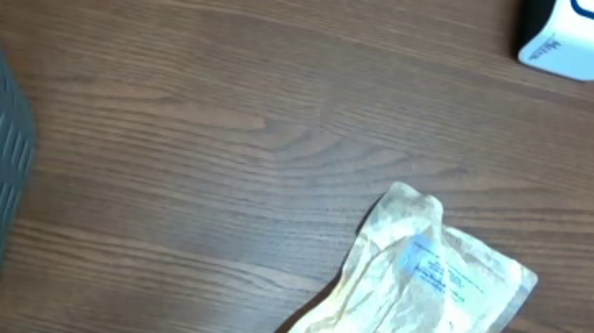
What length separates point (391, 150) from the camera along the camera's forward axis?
0.475 metres

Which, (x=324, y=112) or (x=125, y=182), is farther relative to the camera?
(x=324, y=112)

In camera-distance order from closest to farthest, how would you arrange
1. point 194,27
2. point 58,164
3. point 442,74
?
point 58,164 → point 194,27 → point 442,74

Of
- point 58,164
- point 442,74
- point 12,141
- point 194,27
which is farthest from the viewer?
point 442,74

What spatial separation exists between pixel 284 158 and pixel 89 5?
209 mm

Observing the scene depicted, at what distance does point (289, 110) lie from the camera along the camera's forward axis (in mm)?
463

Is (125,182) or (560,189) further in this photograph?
(560,189)

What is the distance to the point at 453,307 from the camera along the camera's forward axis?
1.376ft

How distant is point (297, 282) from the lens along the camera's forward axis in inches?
17.21

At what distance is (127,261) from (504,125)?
0.355 m

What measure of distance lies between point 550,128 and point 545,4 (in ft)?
0.369

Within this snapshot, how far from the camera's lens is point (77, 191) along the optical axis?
41.6 centimetres

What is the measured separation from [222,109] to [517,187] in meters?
0.275

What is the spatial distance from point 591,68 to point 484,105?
99mm

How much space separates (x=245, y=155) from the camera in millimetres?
448

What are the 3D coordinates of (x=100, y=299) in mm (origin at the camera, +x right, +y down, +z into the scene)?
(-154, 104, 405)

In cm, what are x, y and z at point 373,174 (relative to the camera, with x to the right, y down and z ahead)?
(6.5, 0.8, 46.7)

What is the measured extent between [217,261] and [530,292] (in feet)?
0.912

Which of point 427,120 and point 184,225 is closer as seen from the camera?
point 184,225

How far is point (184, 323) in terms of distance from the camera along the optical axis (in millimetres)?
414

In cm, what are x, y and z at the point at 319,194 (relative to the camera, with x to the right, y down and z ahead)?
(1.8, 2.4, 45.5)

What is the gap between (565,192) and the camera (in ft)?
1.645

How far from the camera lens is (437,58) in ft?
1.641
